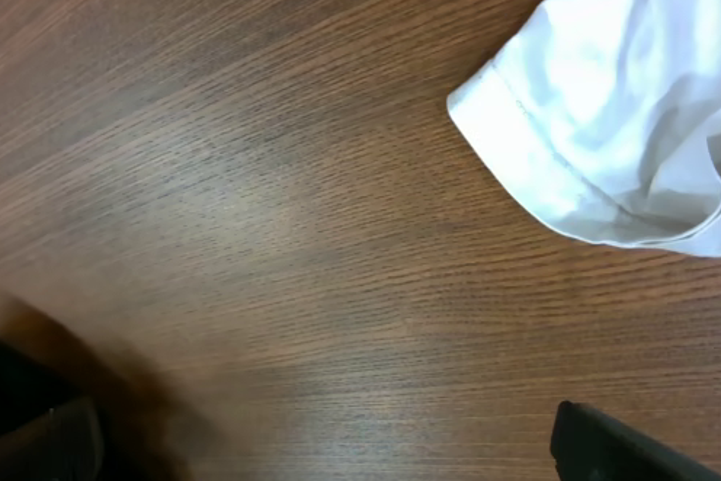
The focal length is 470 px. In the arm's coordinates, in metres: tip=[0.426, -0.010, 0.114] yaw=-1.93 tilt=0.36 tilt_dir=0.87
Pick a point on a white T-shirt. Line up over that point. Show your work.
White T-shirt: pixel (630, 112)
Spot straight below the gripper: (433, 248)
Offset right in the image ≈ 0.066 m
Offset up in the image ≈ 0.059 m
Image right, in the arm's axes = (cos(yaw), sin(yaw)) = (cos(-1.93), sin(-1.93)) = (-0.352, -0.936)
Image up, in the arm's axes = (-sin(yaw), cos(yaw)) = (0.936, -0.352)
Move = offset right × image right + offset up × image up = 0.066 × (-0.352, -0.936) + 0.059 × (0.936, -0.352) = (0.032, -0.083) m
Target = tip + move = (0.426, -0.010) + (0.032, -0.083) = (0.458, -0.093) m
Length of the move = √(0.032² + (-0.083)²) = 0.089 m
Lined up before moving (within 0.02 m)? 0.089 ≥ 0.02, so no
